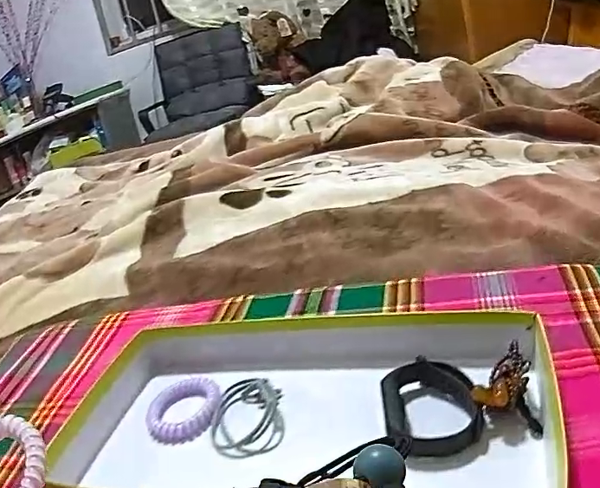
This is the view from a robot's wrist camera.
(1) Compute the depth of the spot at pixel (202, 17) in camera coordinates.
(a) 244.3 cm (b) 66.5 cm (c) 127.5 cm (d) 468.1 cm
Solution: a
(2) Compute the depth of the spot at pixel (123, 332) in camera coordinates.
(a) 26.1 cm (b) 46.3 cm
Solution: b
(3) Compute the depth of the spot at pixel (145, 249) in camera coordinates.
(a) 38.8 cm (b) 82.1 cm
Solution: b
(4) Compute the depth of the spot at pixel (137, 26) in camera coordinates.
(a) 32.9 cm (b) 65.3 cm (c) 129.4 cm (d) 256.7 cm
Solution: d
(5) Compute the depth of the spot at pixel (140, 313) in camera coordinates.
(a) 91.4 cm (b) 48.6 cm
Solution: b
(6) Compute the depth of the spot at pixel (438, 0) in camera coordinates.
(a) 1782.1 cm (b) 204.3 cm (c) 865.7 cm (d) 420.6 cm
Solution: b
